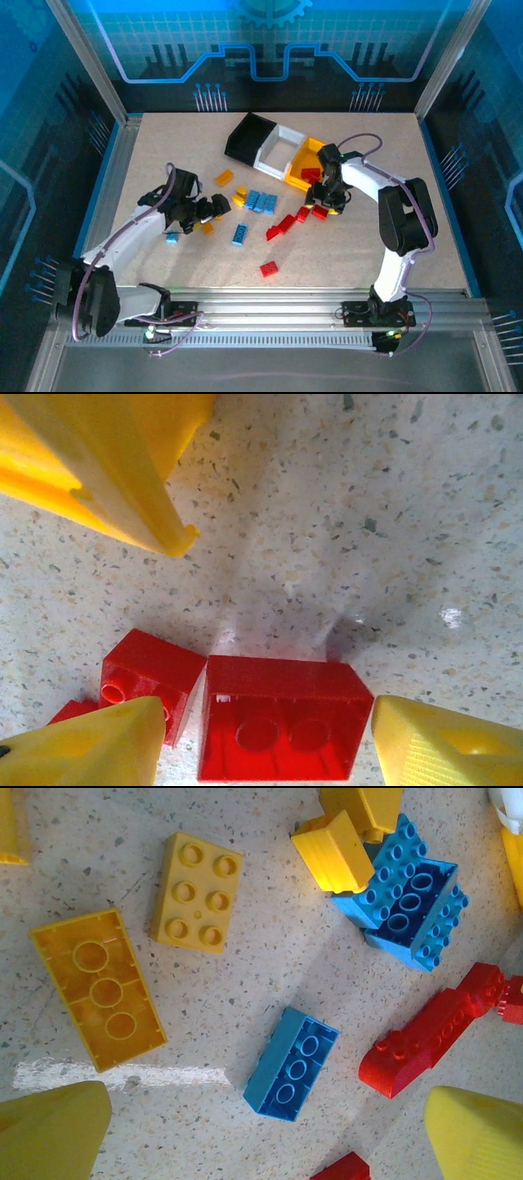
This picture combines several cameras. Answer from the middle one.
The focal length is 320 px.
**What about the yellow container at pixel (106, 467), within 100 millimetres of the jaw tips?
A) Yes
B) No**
A) Yes

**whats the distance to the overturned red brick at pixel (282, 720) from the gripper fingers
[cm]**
0.5 centimetres.

